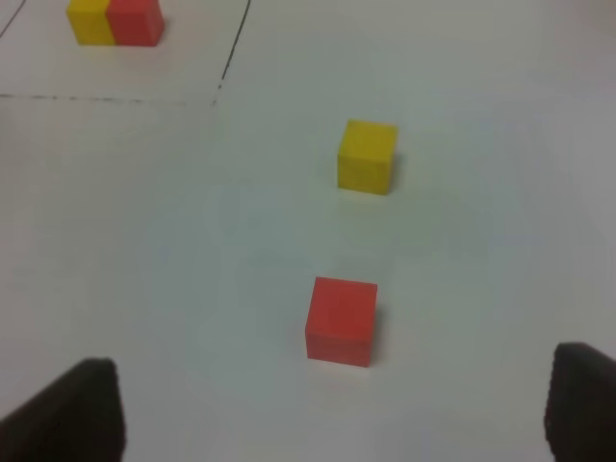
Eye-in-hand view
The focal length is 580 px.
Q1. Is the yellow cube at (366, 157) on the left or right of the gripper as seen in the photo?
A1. Going by the photo, right.

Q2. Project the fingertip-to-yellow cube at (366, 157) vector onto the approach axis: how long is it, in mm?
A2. About 329 mm.

